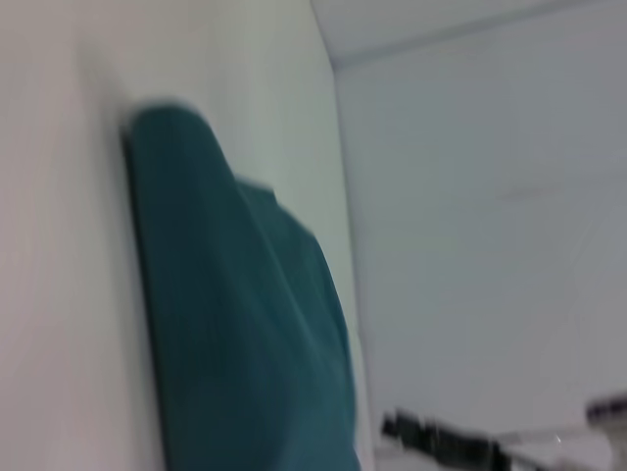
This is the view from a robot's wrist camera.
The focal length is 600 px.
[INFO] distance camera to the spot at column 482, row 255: 90.1 cm
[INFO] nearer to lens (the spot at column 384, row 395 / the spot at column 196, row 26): the spot at column 196, row 26
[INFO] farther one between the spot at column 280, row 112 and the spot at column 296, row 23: the spot at column 296, row 23
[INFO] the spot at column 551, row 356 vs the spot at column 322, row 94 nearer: the spot at column 551, row 356
